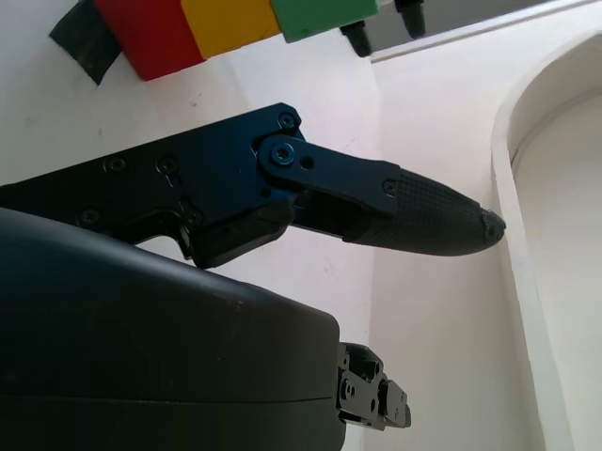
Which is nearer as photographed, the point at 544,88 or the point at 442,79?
the point at 544,88

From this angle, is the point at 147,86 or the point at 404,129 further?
the point at 404,129

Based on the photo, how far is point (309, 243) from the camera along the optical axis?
45.4cm

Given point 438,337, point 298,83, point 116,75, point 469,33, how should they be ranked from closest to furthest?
point 116,75
point 298,83
point 438,337
point 469,33

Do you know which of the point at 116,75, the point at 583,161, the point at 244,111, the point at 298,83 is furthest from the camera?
the point at 583,161

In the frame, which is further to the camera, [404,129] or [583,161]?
[404,129]

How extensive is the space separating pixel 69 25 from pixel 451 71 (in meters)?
1.337

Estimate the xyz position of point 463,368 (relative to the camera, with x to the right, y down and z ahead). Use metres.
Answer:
(0.289, 0.267, 0.687)

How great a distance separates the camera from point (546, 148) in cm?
103.0

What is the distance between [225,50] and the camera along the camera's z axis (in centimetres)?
19.4

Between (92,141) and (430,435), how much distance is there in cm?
69.2

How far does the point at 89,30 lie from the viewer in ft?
0.622

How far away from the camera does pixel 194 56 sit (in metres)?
0.202

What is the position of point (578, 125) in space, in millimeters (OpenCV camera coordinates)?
(757, -284, 1029)

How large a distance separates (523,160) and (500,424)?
0.731 metres

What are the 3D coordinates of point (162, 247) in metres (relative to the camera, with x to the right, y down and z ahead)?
(-0.089, 0.013, 0.223)

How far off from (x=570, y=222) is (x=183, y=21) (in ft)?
3.152

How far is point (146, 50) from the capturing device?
20.4 centimetres

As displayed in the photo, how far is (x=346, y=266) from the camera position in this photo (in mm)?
596

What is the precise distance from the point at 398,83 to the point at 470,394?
1.081 m

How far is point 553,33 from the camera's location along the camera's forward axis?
1.202 m

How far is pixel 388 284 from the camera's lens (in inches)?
32.06

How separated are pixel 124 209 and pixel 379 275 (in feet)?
2.562
